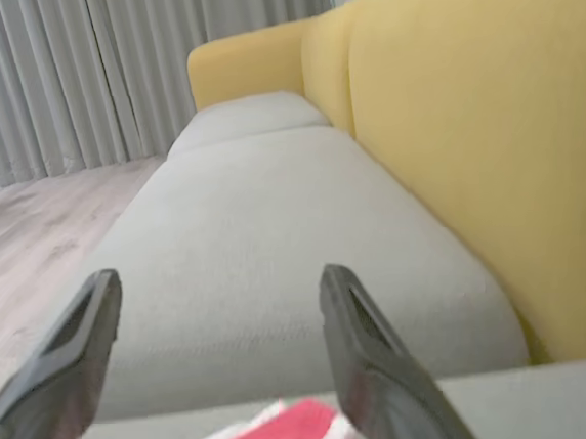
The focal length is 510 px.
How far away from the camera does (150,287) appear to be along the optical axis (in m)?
0.595

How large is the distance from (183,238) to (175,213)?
0.144 m

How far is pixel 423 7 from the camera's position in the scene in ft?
2.745

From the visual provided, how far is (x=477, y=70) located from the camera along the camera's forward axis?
0.644 m

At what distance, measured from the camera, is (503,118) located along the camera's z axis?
594mm

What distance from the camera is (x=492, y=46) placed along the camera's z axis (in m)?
0.603

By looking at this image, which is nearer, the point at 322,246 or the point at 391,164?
the point at 322,246

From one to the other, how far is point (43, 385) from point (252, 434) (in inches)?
9.30

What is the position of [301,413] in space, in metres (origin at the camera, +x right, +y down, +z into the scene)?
(0.005, 0.114, 0.295)

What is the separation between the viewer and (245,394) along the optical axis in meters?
0.511

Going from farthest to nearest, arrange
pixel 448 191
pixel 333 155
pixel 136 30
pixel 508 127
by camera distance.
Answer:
pixel 136 30 → pixel 333 155 → pixel 448 191 → pixel 508 127

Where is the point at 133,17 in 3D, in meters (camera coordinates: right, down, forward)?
(-1.055, -1.341, 3.291)

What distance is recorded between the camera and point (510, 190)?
1.957 feet

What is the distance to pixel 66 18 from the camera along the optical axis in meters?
3.243

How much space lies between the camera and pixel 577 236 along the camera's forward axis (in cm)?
49.9

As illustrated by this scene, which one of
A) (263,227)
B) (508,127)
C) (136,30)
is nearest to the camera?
(508,127)

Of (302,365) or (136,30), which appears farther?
(136,30)

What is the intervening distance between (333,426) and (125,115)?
3.511 metres

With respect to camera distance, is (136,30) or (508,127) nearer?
(508,127)

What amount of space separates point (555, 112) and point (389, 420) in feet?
1.621

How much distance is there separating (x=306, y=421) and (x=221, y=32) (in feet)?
11.159

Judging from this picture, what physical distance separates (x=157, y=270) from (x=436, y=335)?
1.100 feet

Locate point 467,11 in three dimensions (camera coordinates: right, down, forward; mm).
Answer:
(212, -256, 674)
